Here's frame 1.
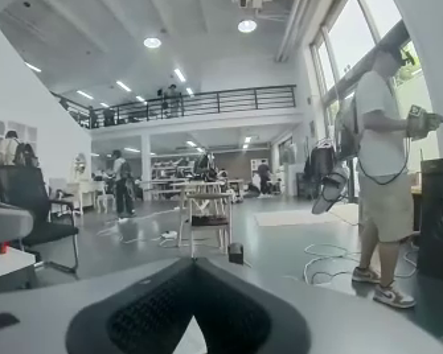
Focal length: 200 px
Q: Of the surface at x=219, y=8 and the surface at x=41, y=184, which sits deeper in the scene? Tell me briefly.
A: It's the surface at x=219, y=8.
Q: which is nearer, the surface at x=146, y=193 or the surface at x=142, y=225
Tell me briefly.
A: Closer: the surface at x=142, y=225
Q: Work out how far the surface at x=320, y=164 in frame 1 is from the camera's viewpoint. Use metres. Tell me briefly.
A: Its depth is about 4.28 m.
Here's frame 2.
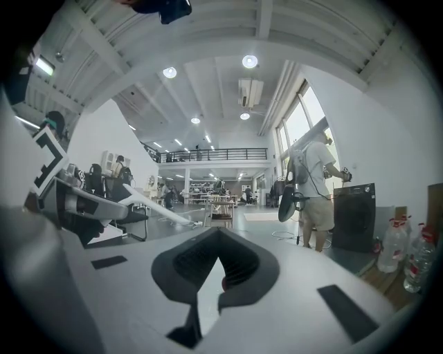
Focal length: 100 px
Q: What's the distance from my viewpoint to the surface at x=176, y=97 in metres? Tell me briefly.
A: 4.48 m, roughly.
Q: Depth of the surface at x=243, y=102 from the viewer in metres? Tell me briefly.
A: Maybe 3.84 m.
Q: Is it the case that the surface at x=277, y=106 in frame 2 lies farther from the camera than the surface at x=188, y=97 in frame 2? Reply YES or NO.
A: NO
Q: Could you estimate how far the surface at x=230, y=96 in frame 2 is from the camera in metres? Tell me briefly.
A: Close to 4.49 m.
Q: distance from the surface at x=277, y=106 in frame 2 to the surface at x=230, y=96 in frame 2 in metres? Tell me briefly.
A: Around 2.32 m.
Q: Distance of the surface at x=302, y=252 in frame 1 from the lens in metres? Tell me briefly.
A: Its depth is about 1.92 m.
